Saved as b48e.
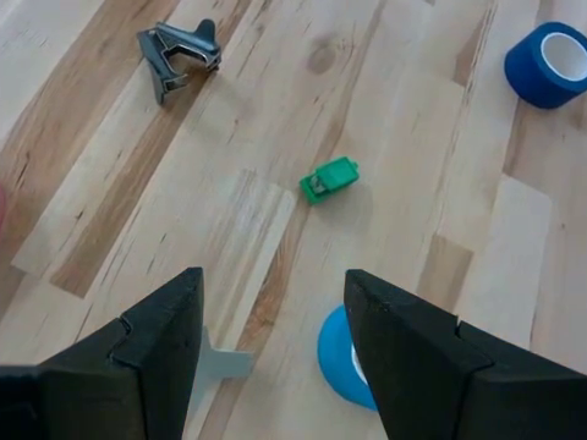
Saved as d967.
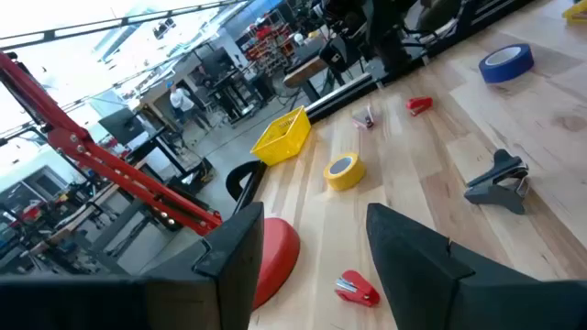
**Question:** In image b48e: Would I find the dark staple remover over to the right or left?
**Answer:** left

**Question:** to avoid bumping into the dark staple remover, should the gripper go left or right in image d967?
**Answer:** left

